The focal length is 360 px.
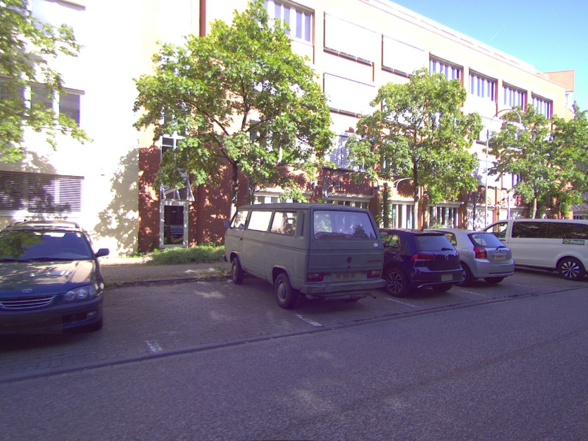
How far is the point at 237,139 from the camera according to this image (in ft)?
37.5

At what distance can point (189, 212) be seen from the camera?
698 inches

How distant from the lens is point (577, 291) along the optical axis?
9016 millimetres

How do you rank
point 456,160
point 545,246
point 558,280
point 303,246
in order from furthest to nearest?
point 456,160
point 545,246
point 558,280
point 303,246

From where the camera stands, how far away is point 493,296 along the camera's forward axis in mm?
8230

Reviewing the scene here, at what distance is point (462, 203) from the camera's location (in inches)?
1112

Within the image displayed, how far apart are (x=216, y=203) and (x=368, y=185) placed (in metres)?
10.3

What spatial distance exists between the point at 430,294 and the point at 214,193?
39.6 feet

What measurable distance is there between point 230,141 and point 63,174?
7980 millimetres

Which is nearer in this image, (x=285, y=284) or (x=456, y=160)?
(x=285, y=284)

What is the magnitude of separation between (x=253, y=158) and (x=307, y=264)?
6792 millimetres

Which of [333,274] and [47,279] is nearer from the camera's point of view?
[47,279]

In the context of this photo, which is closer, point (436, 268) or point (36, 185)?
point (436, 268)

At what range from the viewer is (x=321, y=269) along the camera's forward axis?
243 inches

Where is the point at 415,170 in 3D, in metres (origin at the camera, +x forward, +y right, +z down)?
(19.56, 6.50, -2.55)

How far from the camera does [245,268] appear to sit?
323 inches

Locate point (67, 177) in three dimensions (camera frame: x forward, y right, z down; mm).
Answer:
(16888, -10769, -1943)

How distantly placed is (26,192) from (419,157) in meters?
16.5

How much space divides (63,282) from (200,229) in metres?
12.9

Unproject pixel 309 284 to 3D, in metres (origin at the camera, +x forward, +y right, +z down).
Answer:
(6.03, 0.25, 1.03)

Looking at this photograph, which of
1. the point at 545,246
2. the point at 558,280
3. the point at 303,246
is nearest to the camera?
the point at 303,246

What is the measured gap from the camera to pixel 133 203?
51.4ft

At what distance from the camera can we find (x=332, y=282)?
6.24 meters
